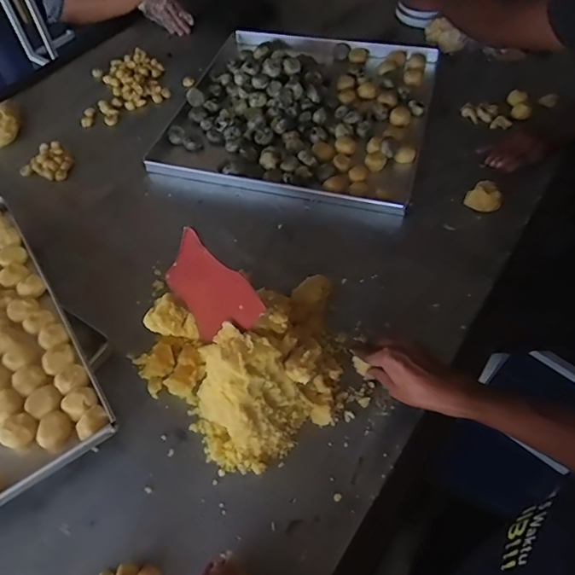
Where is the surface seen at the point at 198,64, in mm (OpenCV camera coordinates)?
(-219, -548, 1165)

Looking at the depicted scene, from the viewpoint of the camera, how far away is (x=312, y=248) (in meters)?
0.788

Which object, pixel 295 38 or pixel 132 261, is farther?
pixel 295 38

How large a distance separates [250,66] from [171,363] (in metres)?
0.674

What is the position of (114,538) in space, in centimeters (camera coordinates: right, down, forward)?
(-19.7, 28.6, 53.9)

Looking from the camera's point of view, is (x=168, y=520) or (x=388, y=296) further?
(x=388, y=296)

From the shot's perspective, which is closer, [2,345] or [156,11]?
[2,345]

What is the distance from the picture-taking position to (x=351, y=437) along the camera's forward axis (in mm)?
597

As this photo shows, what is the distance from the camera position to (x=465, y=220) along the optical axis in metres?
0.791

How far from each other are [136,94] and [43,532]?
0.880 m

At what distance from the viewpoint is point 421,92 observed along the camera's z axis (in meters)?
0.989

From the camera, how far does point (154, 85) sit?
1.070m

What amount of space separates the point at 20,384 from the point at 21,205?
0.441 meters

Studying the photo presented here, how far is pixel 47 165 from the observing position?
91.7 centimetres

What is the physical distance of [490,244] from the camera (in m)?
0.771

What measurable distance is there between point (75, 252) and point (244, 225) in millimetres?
302

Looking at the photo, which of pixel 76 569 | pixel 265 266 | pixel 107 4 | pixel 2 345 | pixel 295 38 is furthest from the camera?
pixel 107 4

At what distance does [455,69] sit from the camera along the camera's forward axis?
1.040 m

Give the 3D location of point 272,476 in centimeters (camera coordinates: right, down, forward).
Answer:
(-1.8, 22.9, 57.4)

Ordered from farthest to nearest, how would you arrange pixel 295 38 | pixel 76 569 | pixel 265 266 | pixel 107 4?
pixel 107 4 → pixel 295 38 → pixel 265 266 → pixel 76 569

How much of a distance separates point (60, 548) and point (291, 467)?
27.5 centimetres

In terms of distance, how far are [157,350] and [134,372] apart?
0.162 feet

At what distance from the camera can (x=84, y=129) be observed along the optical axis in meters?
0.997
